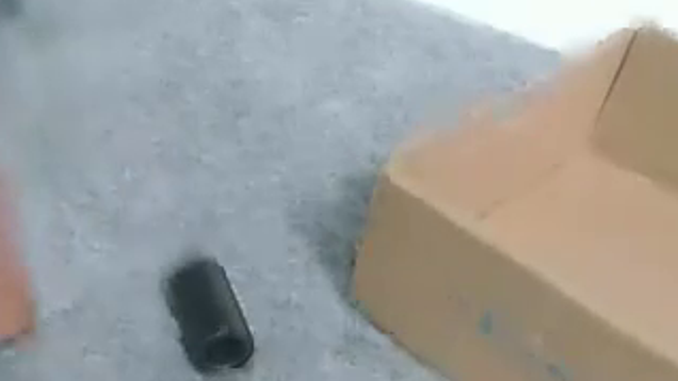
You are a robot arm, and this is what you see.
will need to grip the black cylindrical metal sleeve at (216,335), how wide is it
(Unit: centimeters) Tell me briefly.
1.8 centimetres or so.
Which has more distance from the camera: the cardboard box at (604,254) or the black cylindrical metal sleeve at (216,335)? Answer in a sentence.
The cardboard box is further.
